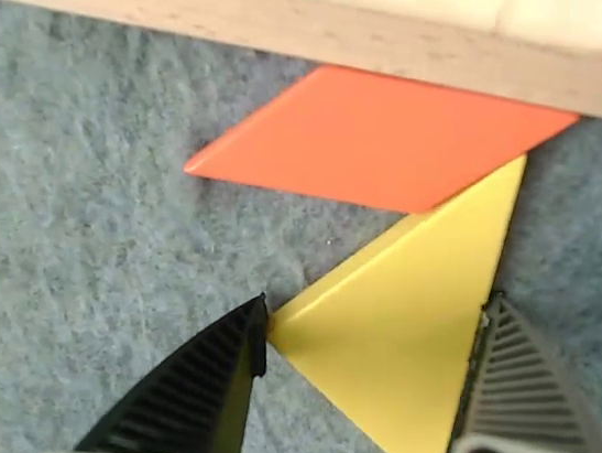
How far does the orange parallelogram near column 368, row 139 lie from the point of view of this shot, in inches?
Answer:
3.7 in
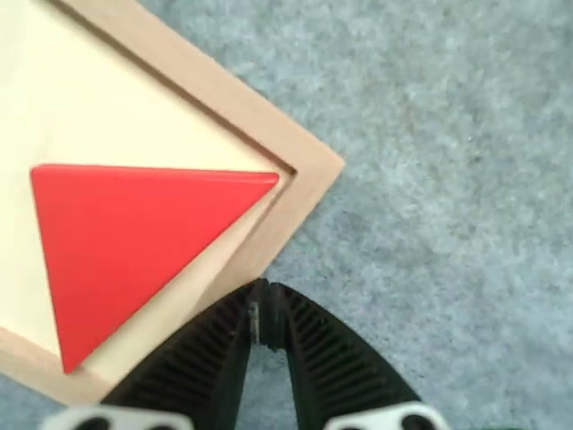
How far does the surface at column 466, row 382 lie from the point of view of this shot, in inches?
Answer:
5.8 in
